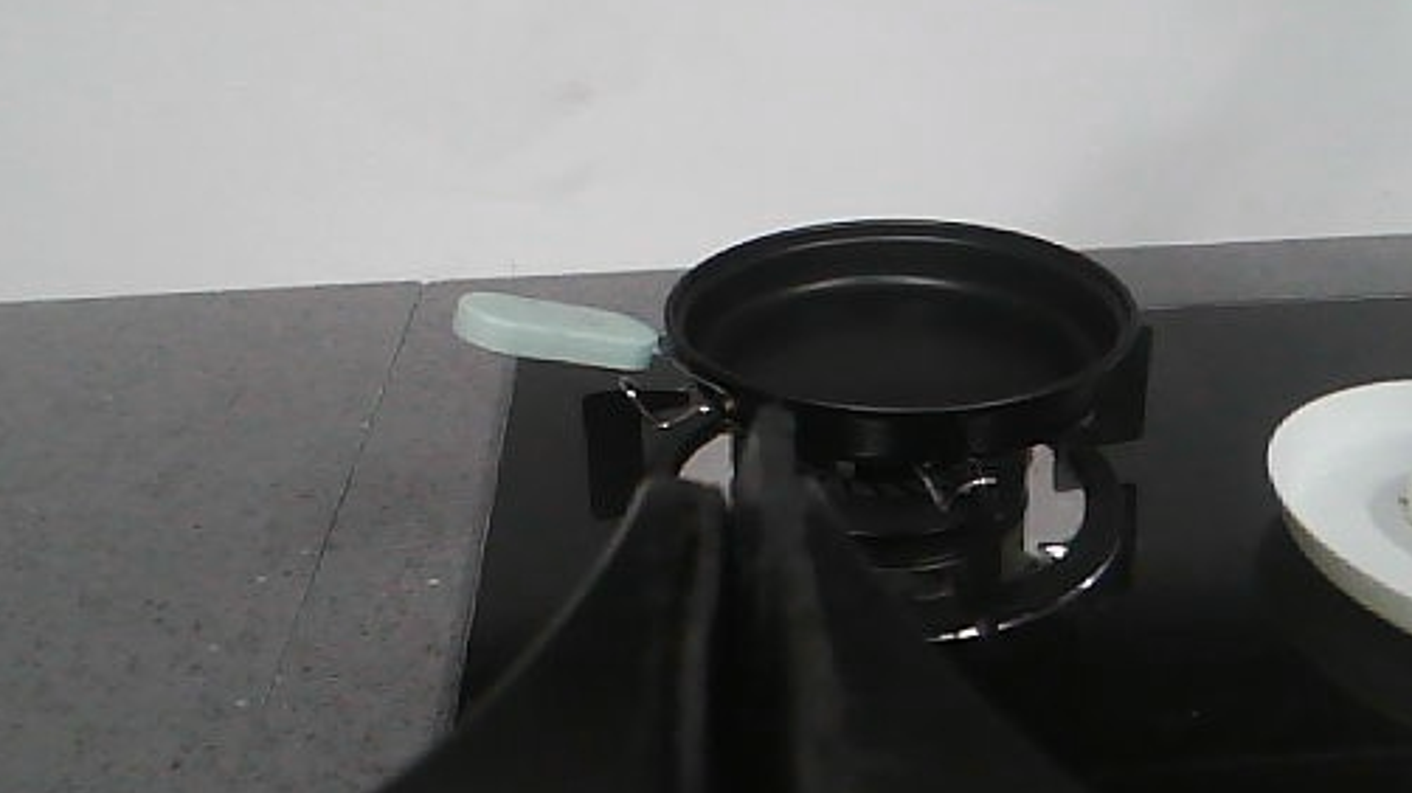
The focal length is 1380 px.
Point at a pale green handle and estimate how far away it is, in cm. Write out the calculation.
Pixel: (533, 327)
Endpoints: (454, 316), (657, 348)
Span in pixels = sqrt((657 - 454)^2 + (348 - 316)^2) = 206 px
Physical span ≈ 6.4 cm
Depth = focal length * physical span / span in pixels = 1380 * 6.4 / 206 = 42.9 cm
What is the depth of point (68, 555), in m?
0.520
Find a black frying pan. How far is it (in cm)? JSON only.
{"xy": [915, 341], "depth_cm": 54.2}
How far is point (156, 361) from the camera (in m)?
0.681
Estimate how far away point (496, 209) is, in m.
0.761
